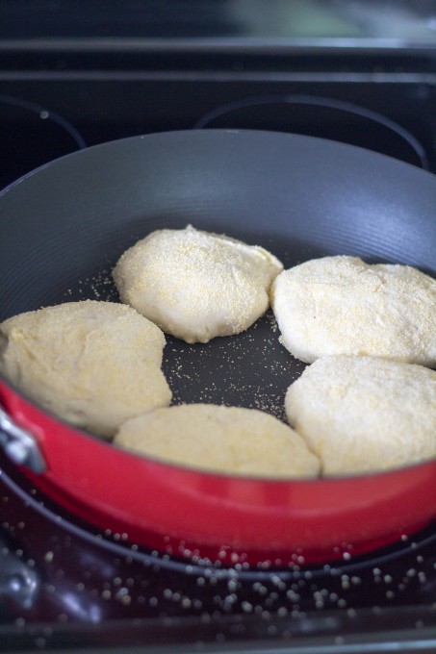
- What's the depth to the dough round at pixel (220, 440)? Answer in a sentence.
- Its depth is about 47.9 centimetres.
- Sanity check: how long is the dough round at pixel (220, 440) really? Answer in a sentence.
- It measures roughly 9.0 centimetres.
